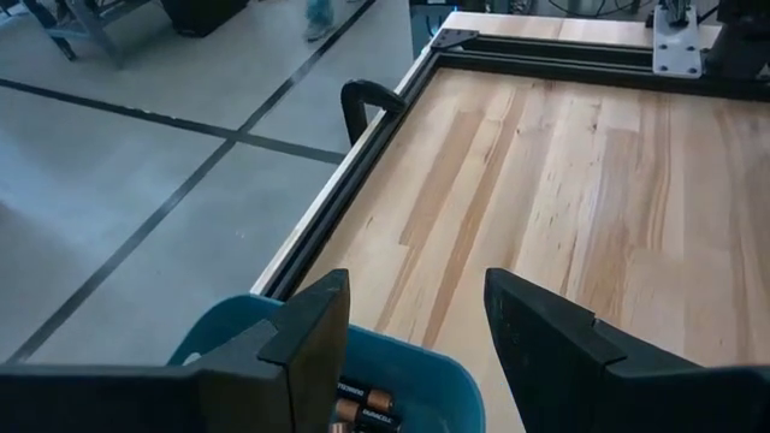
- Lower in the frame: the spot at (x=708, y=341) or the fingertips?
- The spot at (x=708, y=341) is lower in the frame.
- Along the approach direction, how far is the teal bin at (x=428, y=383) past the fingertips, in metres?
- Still 0.110 m.
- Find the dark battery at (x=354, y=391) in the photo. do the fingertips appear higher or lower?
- In the photo, the fingertips appear higher than the dark battery at (x=354, y=391).
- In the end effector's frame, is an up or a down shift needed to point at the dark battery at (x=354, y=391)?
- Go down.
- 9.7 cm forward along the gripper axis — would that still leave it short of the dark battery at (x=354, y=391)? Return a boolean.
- True
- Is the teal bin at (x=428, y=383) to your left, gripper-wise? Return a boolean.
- False
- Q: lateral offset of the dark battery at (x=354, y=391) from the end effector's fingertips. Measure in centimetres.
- Close to 3.5 cm to the left.
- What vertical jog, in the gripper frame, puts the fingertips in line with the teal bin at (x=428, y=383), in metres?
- Move 0.136 m down.
